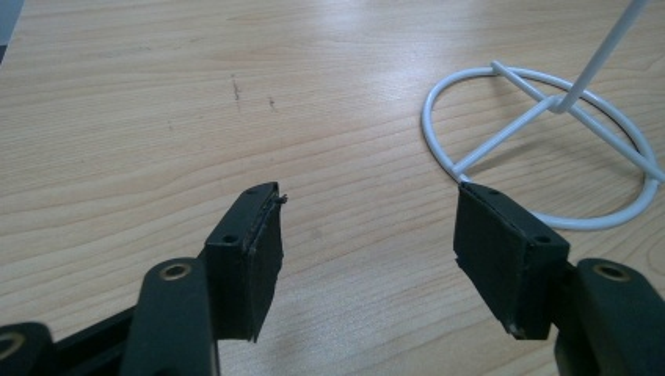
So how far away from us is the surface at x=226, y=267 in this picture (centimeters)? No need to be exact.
Depth: 7 cm.
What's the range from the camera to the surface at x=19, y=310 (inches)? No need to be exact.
I'd say 5 in.
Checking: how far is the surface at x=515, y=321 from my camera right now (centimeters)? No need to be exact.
7 cm or so.
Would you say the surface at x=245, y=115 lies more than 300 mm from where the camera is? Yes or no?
no
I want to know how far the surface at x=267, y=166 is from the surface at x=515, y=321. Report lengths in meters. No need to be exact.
approx 0.14 m
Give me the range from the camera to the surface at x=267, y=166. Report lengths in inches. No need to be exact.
Looks like 7 in.
